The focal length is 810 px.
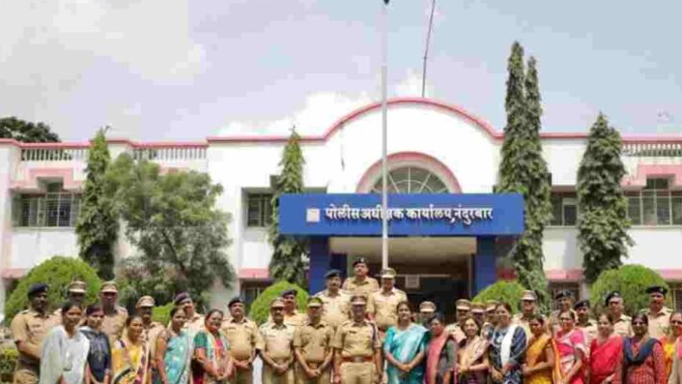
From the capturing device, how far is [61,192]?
25.5 metres

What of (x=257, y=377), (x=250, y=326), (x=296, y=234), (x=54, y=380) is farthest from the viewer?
(x=296, y=234)

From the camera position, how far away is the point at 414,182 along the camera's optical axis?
23690 mm

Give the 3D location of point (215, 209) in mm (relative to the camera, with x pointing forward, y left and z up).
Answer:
(23696, 3605, -501)

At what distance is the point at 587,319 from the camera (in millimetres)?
9020

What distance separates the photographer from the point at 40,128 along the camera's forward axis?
140ft

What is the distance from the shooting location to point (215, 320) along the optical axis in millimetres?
8278

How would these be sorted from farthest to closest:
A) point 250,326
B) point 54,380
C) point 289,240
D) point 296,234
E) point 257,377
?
point 289,240, point 296,234, point 257,377, point 250,326, point 54,380

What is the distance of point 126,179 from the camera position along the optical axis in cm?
2260

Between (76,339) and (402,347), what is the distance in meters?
3.58

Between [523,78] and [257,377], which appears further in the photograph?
[523,78]

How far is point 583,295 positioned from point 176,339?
17.6m

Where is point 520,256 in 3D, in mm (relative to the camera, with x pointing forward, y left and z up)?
(21997, -4885, -1765)

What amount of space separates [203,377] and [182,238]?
49.8 feet

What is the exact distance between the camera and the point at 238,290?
23.9 m

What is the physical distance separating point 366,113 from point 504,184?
457 cm

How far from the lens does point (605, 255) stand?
22.1m

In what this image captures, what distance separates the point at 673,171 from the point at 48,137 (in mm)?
31803

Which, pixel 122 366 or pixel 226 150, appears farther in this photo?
pixel 226 150

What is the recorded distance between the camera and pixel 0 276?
24672 millimetres

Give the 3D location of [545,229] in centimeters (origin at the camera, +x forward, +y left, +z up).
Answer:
(2329, -591, -109)

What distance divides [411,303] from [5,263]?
485 inches

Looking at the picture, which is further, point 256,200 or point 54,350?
point 256,200
